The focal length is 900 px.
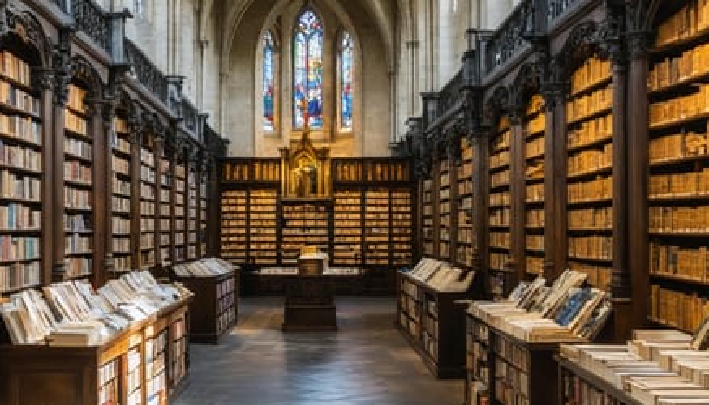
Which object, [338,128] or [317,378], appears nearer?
[317,378]

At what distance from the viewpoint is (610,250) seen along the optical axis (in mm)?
7582

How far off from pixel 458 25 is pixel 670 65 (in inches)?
480

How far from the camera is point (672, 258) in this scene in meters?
6.44

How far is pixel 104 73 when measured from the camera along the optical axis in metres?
10.6

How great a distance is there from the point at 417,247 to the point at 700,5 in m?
17.5

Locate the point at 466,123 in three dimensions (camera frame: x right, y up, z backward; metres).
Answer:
(1.61, 1.14, -13.14)

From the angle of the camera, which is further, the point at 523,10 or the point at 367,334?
the point at 367,334

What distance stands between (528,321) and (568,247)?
2.34m

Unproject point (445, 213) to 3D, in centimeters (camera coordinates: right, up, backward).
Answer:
(162, -19, -1631)

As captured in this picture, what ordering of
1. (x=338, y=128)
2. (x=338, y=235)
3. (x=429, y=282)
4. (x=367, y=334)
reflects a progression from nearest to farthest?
1. (x=429, y=282)
2. (x=367, y=334)
3. (x=338, y=235)
4. (x=338, y=128)

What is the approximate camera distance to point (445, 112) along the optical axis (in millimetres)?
15986

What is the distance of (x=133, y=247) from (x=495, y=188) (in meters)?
5.09

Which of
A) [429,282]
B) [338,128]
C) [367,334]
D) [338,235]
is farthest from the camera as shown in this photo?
[338,128]

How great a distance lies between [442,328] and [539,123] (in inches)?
104

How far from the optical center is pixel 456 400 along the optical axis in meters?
9.11

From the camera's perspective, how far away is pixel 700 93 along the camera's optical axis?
6.12 metres

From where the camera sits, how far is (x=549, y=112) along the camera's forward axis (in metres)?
8.70

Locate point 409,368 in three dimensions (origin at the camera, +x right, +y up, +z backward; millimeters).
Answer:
(675, -2055, -11199)

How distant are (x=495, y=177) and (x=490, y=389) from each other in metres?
5.45

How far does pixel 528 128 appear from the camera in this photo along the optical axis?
407 inches

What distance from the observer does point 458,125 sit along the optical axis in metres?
14.1

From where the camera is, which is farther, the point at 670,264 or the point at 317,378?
the point at 317,378
